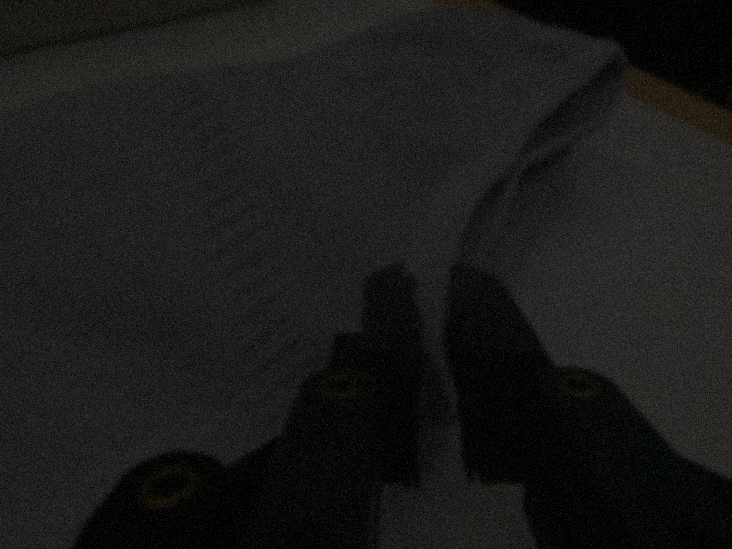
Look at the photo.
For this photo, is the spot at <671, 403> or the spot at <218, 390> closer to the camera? The spot at <218, 390>.
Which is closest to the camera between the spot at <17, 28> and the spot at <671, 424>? The spot at <671, 424>.
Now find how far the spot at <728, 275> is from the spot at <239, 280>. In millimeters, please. 212mm.
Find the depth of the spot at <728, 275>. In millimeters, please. 214mm.
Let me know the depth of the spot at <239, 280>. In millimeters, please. 129mm.
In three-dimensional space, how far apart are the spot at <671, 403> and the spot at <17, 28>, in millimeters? 362mm.
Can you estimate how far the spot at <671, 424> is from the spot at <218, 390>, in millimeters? 147mm.
